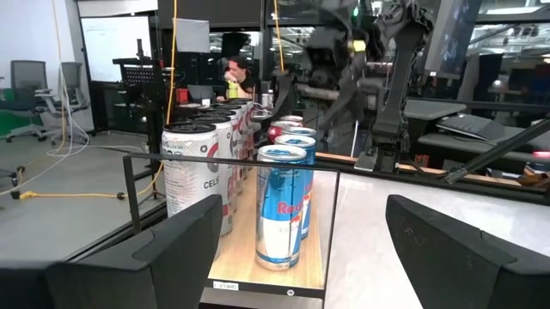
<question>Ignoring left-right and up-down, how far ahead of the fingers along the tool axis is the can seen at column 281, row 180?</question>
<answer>15.9 centimetres</answer>
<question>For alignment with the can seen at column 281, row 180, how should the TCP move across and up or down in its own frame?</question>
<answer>Left: 0.7 centimetres, then down: 6.2 centimetres</answer>
